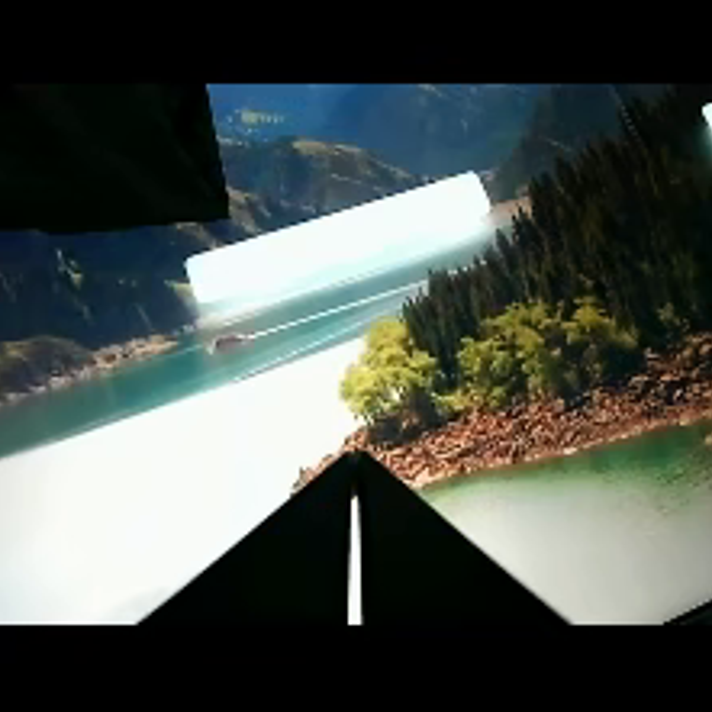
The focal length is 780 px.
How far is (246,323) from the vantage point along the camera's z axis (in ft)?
1.74

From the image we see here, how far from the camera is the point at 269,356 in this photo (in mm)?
527

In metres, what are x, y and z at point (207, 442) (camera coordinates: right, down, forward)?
(-0.098, 0.057, 0.507)

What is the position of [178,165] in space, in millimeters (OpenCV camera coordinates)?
(-107, -115, 467)

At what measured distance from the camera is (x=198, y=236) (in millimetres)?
538

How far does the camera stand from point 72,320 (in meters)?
0.51

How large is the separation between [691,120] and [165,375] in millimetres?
454

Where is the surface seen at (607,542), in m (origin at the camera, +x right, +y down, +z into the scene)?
(0.168, 0.125, 0.521)

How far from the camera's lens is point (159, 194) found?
0.47 m

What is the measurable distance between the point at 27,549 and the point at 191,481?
107 mm

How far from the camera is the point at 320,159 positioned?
0.56 metres

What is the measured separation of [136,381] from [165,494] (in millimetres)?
77

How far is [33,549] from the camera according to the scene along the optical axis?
18.42 inches

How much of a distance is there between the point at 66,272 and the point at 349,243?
0.644 ft

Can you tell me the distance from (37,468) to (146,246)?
0.543ft

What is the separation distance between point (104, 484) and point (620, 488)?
343 mm

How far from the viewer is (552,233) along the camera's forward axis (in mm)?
577

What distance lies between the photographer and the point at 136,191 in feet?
1.51
